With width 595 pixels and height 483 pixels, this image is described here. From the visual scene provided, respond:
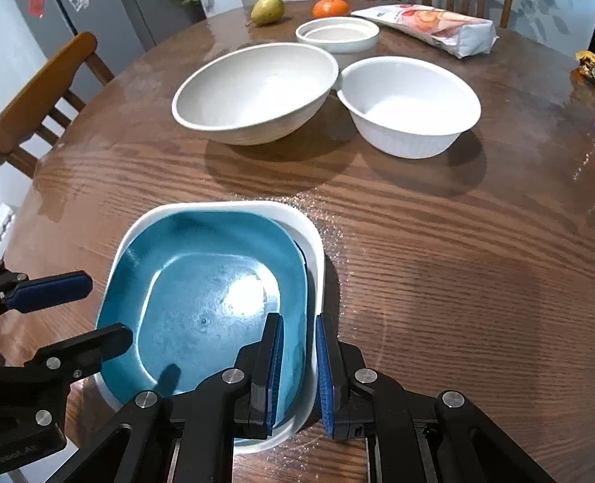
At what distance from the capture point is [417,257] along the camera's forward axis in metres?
0.174

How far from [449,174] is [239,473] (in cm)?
25.8

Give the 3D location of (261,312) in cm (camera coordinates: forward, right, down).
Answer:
(15.9, -2.1, 4.0)

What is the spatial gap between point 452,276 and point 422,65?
187 millimetres

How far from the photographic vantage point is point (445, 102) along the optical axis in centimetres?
20.9

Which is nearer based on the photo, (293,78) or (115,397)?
(115,397)

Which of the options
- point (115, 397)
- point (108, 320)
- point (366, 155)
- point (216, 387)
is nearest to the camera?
point (216, 387)

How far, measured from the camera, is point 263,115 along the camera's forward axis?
0.257 m

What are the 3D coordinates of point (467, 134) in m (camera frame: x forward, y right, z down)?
(0.222, 0.159, -0.102)

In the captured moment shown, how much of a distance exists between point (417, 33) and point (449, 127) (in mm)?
227

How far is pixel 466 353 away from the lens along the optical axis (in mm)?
141

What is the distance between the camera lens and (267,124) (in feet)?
0.576

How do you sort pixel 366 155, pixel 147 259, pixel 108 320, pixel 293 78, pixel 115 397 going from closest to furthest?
pixel 115 397 < pixel 108 320 < pixel 147 259 < pixel 366 155 < pixel 293 78

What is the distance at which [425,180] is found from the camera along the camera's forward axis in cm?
20.2

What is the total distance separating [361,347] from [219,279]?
95 mm

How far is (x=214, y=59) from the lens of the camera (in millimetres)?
367

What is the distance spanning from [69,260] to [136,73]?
15.99 inches

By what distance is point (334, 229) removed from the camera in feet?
0.634

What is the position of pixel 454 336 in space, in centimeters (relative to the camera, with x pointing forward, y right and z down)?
(14.7, 9.4, 5.7)

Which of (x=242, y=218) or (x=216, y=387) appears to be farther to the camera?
(x=242, y=218)

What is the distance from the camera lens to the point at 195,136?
0.270 meters

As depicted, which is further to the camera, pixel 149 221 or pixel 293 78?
pixel 293 78

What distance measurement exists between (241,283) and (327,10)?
42.3 centimetres
